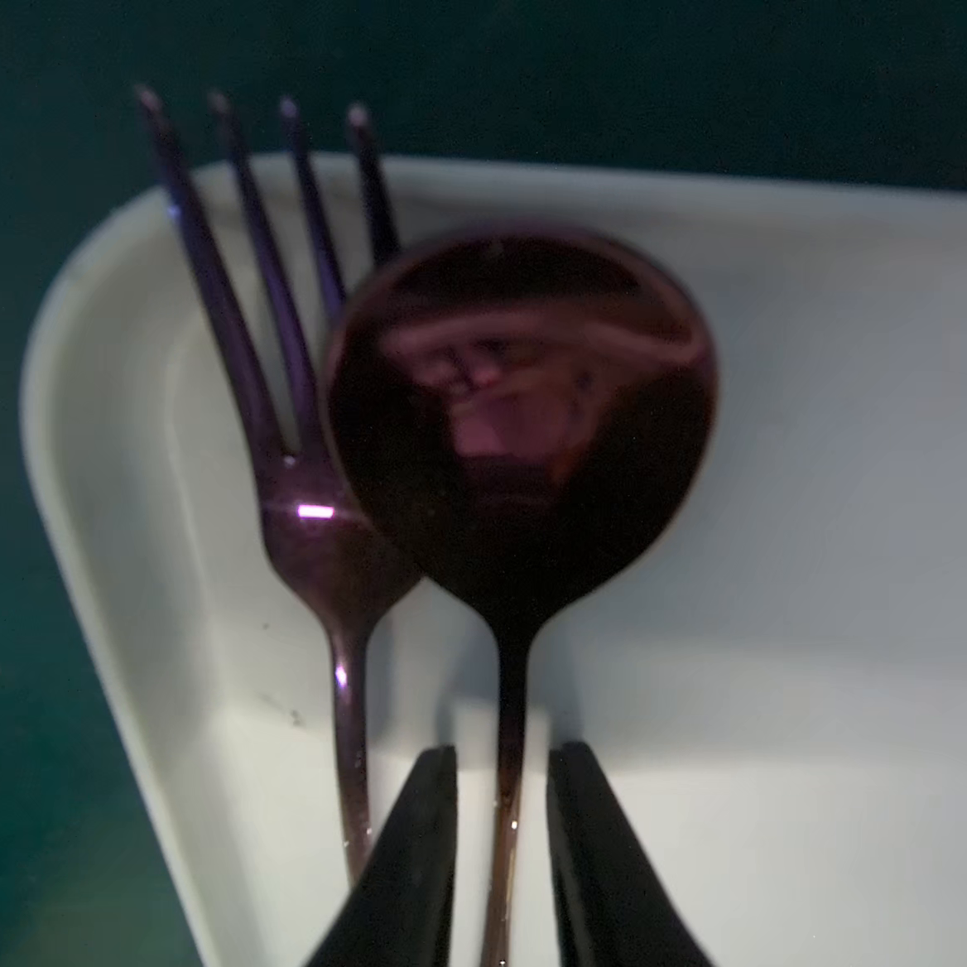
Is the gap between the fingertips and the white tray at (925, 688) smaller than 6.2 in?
yes
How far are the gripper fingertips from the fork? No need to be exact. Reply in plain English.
Right now, the fork is 2 in from the gripper tips.
